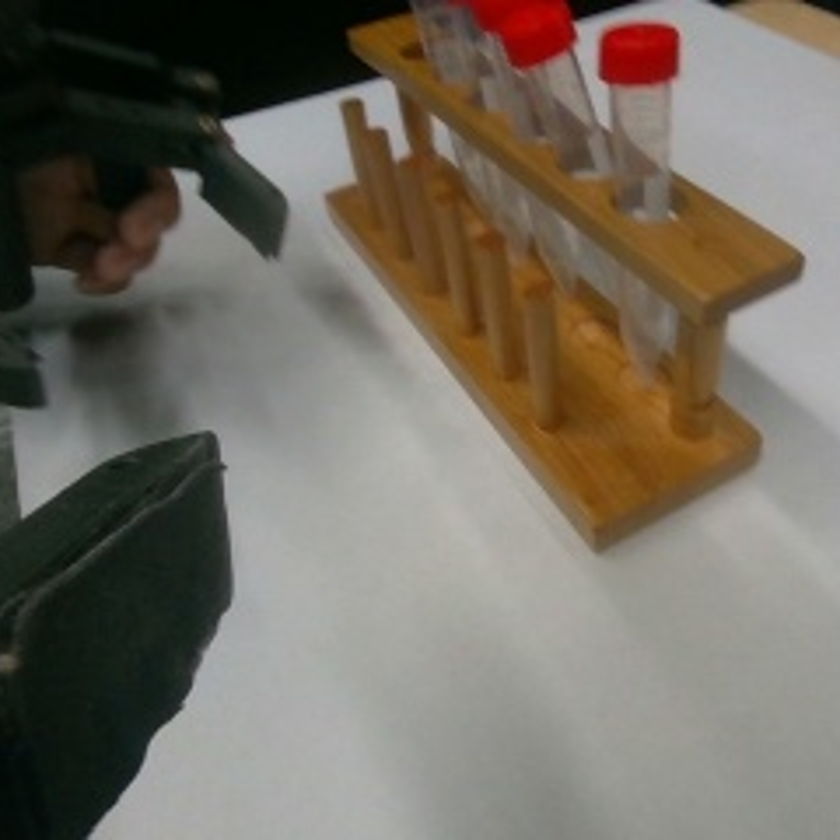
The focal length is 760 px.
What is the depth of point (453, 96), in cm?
28.4
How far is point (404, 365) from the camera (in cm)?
31.0
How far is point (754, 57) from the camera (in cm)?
49.3
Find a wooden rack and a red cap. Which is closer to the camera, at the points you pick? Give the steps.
Wooden rack: pixel (628, 439), depth ≈ 25.4 cm
Red cap: pixel (638, 43), depth ≈ 18.9 cm
Comparison: 18.9 < 25.4
Closer to the camera: red cap
